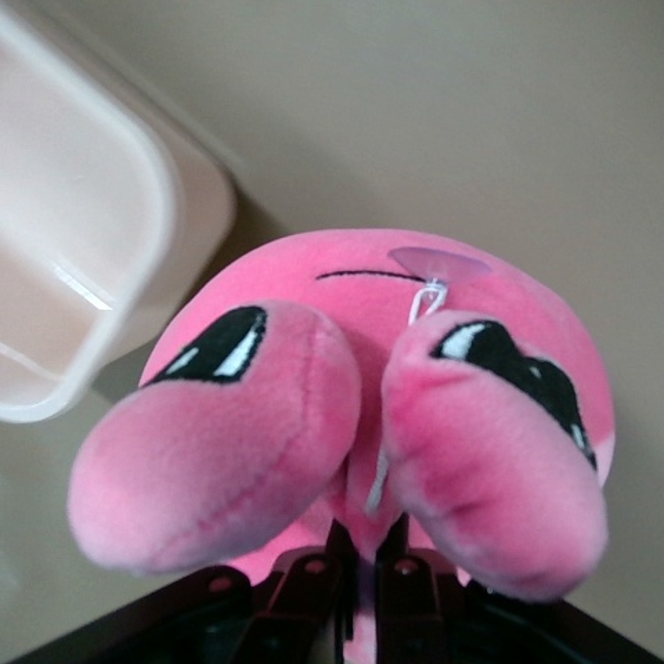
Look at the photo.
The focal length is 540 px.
How wide does the toy at (293, 408) measure? Answer: I'd put it at 84 mm.
